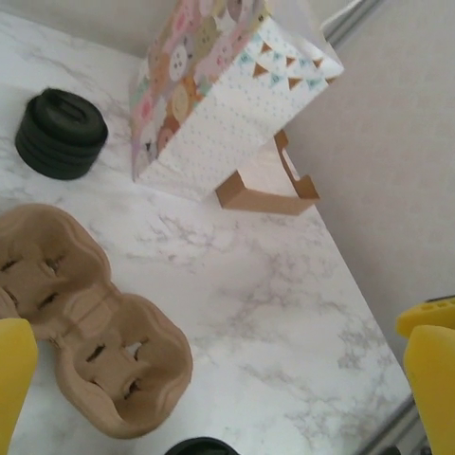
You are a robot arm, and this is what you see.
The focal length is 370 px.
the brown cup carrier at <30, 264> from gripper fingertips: 294 millimetres.
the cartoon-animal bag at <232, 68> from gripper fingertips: 334 millimetres.
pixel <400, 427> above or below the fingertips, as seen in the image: Below.
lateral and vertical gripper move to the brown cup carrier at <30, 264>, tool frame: 174 millimetres to the left, 123 millimetres down.
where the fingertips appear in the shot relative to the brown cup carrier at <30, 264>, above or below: Below.
